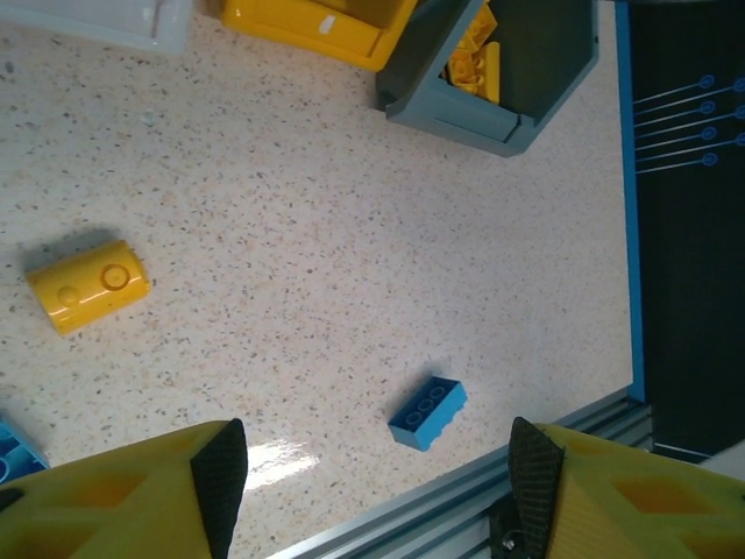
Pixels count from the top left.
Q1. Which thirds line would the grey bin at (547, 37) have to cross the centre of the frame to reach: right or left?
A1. left

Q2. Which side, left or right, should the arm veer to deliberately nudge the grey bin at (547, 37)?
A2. right

